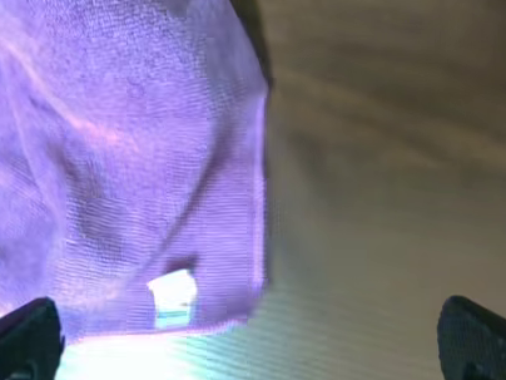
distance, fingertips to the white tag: 13.3 cm
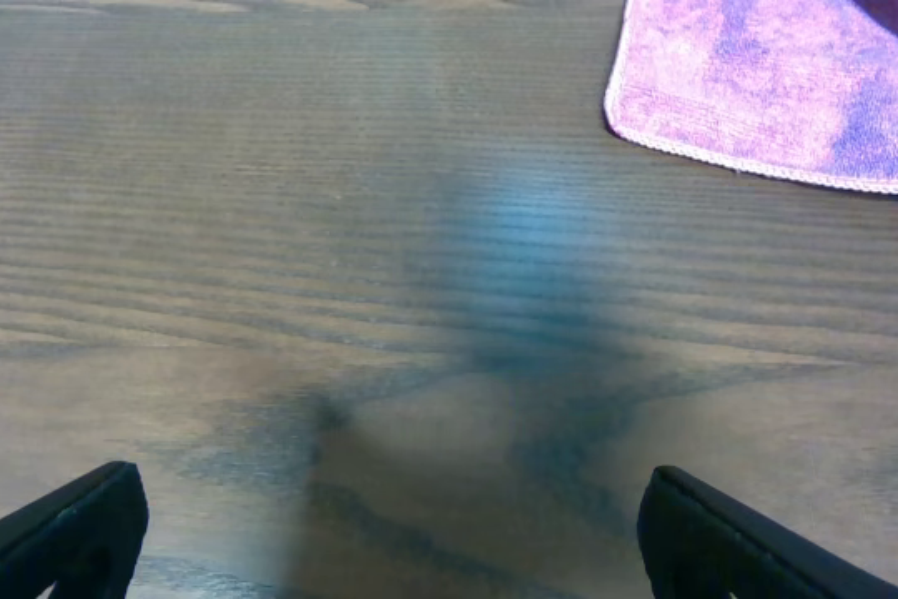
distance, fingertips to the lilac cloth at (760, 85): 24.1 cm
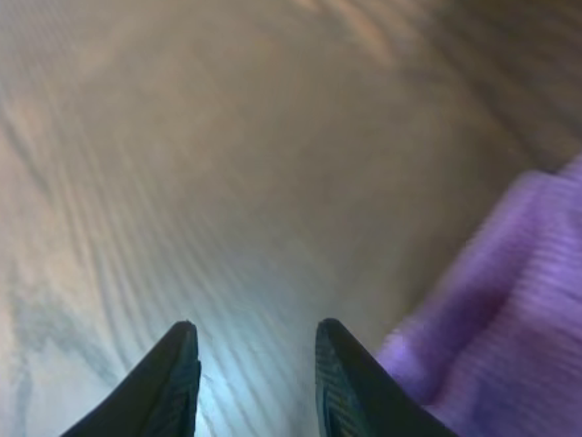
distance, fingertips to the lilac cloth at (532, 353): 9.9 cm
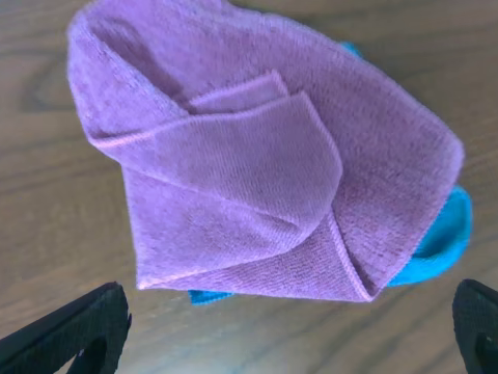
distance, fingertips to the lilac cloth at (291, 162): 10.4 cm
